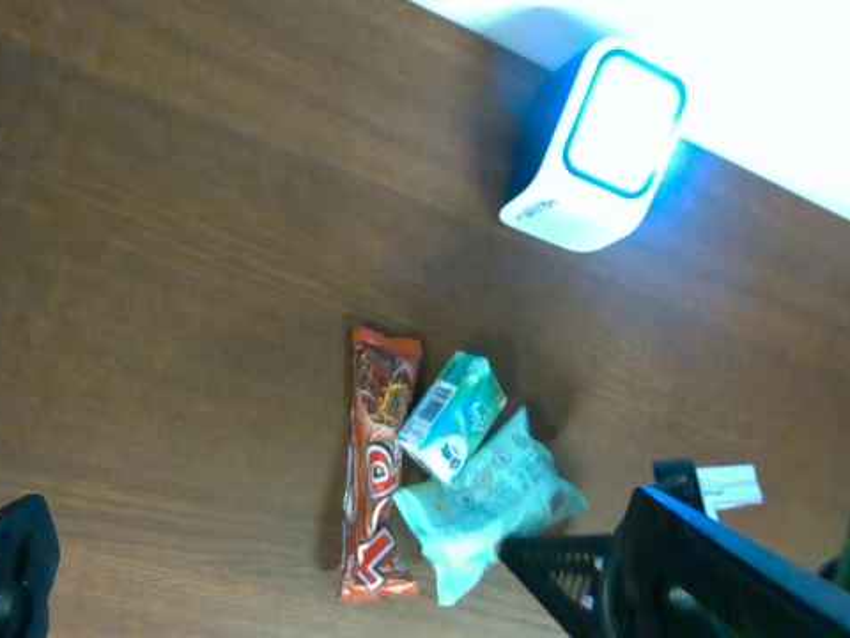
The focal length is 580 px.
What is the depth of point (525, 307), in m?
0.443
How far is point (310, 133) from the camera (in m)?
0.405
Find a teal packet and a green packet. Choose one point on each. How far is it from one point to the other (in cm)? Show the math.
Teal packet: pixel (505, 498), depth ≈ 38.1 cm
Green packet: pixel (450, 422), depth ≈ 37.6 cm
Offset across the image ≈ 6.4 cm
Depth offset = 38.1 − 37.6 = 0.5 cm
Straight-line distance = √(offset across the image² + depth offset²) = √(6.4² + 0.5²) = 6.4 cm
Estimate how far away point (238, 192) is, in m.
0.386
